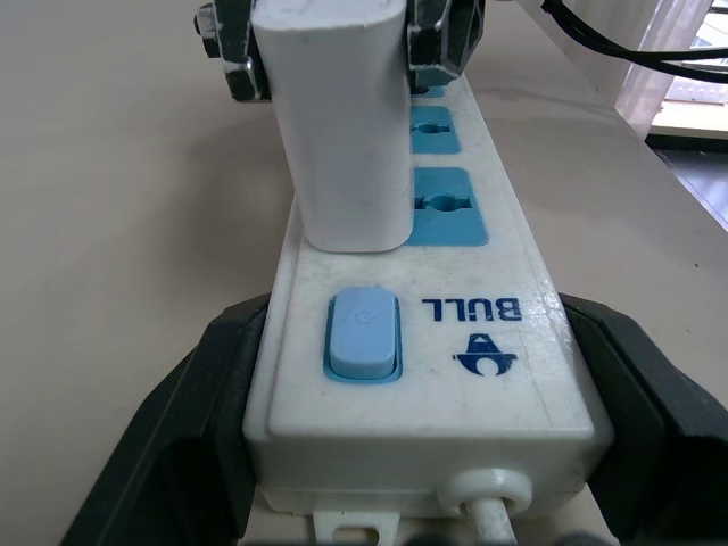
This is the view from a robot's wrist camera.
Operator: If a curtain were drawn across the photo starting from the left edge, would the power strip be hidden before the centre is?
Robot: No
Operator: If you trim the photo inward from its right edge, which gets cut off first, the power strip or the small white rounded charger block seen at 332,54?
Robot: The power strip
